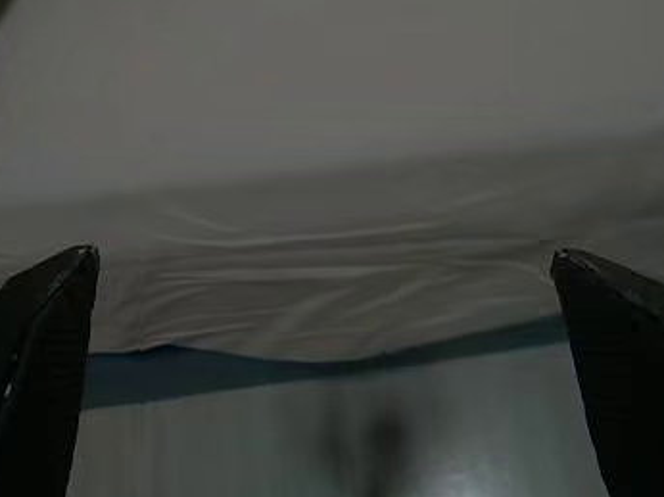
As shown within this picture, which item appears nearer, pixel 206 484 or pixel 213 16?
pixel 213 16

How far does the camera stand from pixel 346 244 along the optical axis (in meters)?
0.386

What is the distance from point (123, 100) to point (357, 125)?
0.110m

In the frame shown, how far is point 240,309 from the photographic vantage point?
44.1 centimetres

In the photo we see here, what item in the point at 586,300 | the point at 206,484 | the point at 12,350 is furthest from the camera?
the point at 206,484

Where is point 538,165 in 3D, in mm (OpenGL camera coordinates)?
(92, 38, -358)

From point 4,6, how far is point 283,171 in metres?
0.173

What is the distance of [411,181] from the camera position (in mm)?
358

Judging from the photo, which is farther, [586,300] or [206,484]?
[206,484]

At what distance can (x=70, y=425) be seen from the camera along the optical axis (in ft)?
0.310

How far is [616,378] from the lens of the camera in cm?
10.0

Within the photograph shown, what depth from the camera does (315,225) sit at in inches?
14.60

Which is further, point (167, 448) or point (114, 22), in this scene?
point (167, 448)

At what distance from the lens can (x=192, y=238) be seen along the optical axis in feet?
1.213

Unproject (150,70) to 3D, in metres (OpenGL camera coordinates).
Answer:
(-0.086, 0.085, -0.359)

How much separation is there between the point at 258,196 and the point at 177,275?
7.1 centimetres

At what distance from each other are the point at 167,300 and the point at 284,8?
0.552ft

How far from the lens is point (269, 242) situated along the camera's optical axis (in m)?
0.378

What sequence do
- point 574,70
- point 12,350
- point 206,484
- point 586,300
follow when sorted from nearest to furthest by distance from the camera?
point 12,350, point 586,300, point 574,70, point 206,484

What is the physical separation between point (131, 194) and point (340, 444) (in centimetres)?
44.2

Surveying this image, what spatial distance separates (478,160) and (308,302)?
13.4cm

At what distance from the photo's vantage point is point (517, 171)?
1.182 ft

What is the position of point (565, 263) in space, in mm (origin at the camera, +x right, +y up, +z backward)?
(33, -2, -117)
